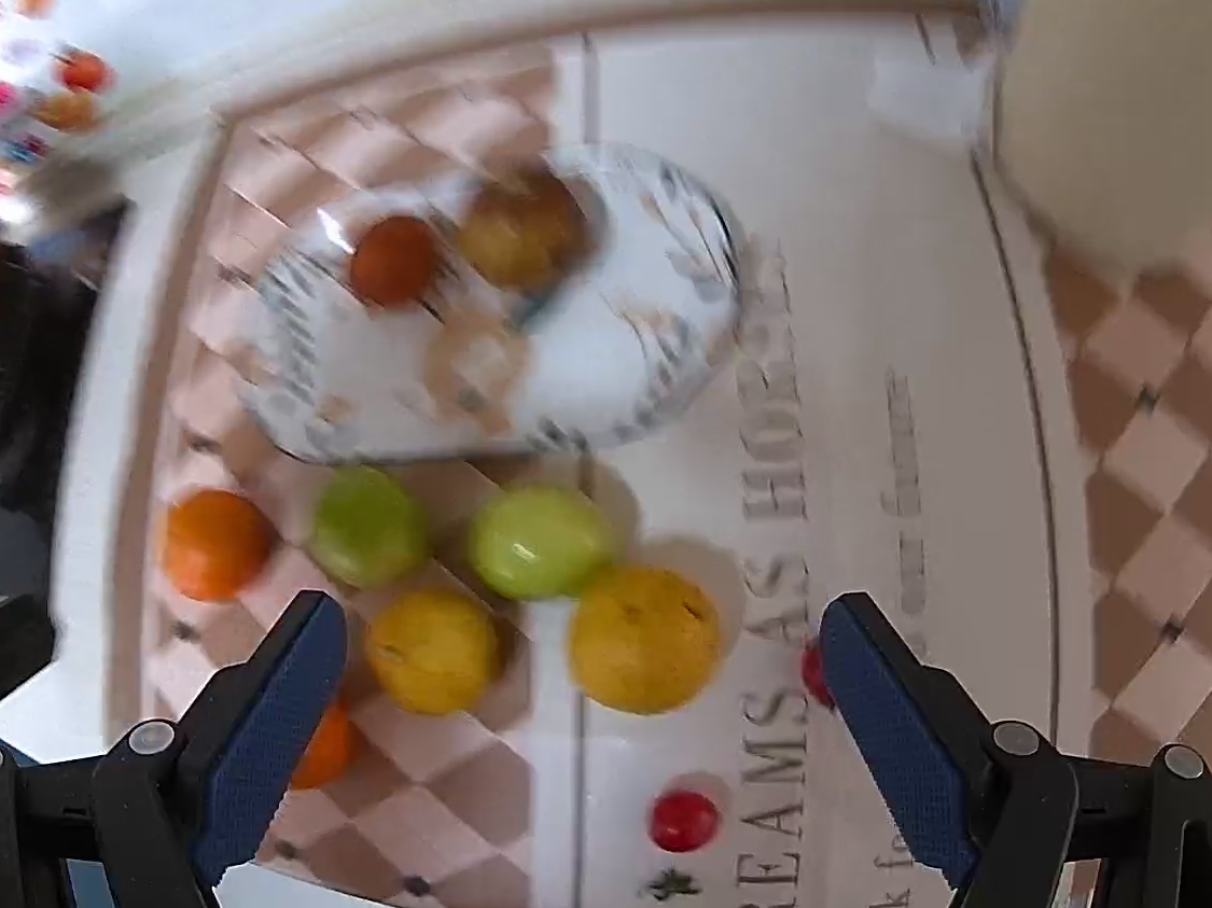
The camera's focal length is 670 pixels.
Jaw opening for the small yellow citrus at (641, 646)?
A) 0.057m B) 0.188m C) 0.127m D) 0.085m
A)
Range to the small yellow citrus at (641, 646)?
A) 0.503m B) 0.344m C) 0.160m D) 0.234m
D)
